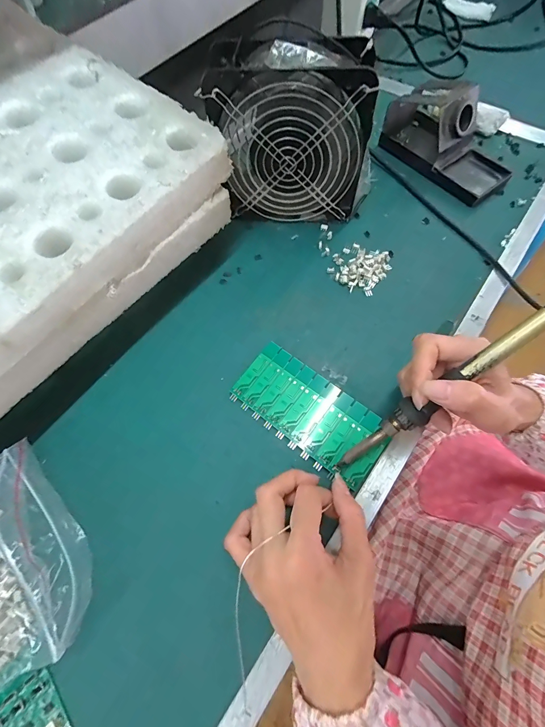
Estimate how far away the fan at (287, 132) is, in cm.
32.7
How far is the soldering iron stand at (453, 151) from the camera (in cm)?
38.6
